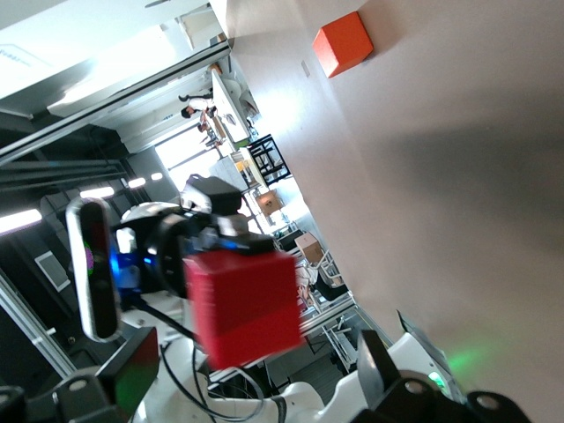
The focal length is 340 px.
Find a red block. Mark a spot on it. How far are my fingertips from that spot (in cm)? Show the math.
Where the fingertips would meet: at (261, 337), depth ≈ 16.4 cm
Red block: at (341, 43), depth ≈ 40.2 cm
Ahead = object depth - fingertip depth = 40.2 - 16.4 = 23.8 cm
Right of the fingertips ≈ 7.9 cm
Down from the fingertips ≈ -26.1 cm
Distance = √(ahead² + right² + down²) = √(23.8² + 7.9² + (-26.1)²) = 36.2 cm
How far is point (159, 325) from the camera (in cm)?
33.9
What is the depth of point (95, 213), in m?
0.260
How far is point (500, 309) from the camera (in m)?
0.430
